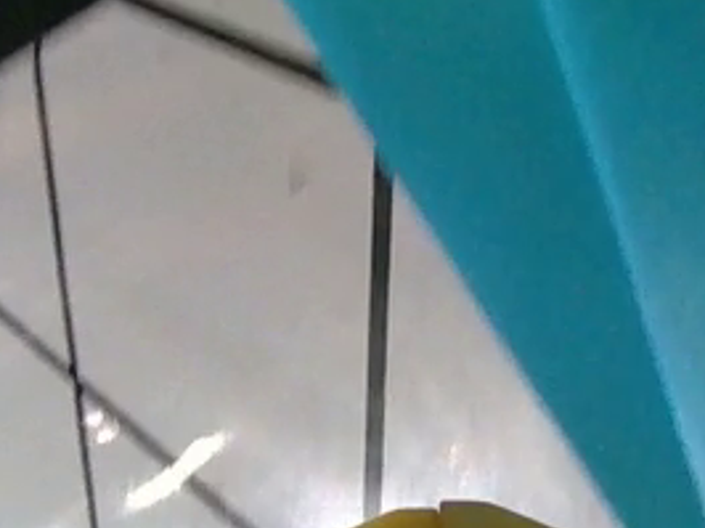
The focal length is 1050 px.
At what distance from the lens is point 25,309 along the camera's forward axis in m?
0.261

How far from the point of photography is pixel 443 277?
0.141m

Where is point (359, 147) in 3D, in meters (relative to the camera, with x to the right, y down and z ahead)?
(0.001, -0.016, 0.145)

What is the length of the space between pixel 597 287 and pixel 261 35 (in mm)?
64

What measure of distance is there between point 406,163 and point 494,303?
2.2 centimetres

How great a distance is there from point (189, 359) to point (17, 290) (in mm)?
77

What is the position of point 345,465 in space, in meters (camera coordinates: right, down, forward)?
(-0.001, 0.033, 0.175)

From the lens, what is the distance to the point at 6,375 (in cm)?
28.9

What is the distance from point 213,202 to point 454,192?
58 mm

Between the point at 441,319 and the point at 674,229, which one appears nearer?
the point at 674,229

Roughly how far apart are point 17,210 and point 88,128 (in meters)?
0.050

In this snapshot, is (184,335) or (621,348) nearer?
(621,348)

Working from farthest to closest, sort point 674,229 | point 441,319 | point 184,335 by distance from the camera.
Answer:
point 184,335 > point 441,319 > point 674,229

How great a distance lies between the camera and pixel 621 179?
11.1 cm

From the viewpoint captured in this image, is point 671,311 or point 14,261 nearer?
point 671,311

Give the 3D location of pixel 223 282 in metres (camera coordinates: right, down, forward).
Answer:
(-0.022, 0.003, 0.185)

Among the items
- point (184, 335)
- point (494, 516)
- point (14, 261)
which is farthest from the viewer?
point (14, 261)

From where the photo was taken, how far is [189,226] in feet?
0.614

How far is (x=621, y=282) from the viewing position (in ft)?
0.386

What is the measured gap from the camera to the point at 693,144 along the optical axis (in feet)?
0.337

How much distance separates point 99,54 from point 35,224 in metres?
0.061

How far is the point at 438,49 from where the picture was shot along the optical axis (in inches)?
4.98

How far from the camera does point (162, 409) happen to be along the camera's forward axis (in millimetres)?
221
